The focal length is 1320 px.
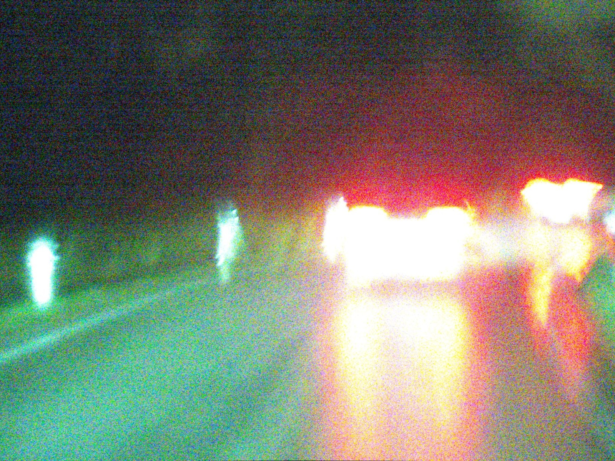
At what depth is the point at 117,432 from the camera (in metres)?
8.13

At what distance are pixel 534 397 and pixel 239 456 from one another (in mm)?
3216

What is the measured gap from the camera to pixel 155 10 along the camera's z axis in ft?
94.9

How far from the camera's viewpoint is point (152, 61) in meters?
30.1

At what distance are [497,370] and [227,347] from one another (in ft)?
8.45

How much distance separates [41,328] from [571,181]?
2974cm

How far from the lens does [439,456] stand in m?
7.58

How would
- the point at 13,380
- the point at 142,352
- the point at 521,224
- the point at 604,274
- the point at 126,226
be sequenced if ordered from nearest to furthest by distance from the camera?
the point at 13,380 → the point at 142,352 → the point at 604,274 → the point at 126,226 → the point at 521,224

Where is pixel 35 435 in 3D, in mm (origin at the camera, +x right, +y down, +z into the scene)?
(-1659, 1238, 8016)

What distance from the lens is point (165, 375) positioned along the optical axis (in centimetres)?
1062

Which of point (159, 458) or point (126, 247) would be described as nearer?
point (159, 458)

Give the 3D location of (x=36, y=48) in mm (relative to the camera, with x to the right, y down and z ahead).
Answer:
(-5511, -3672, 26754)

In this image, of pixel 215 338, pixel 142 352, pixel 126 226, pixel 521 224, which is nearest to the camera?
pixel 142 352

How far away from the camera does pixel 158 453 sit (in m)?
7.49

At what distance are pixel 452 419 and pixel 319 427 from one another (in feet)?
3.02

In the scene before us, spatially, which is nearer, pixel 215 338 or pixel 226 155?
pixel 215 338

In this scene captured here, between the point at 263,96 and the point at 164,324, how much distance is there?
93.5 feet

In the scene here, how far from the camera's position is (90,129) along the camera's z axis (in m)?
29.8

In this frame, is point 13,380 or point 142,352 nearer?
point 13,380

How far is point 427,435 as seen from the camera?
8276 millimetres

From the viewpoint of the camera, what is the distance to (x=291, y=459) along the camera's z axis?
24.5 ft

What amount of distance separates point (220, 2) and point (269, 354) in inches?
1246

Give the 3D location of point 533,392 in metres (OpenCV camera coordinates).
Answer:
(1.70, 1.21, 9.94)
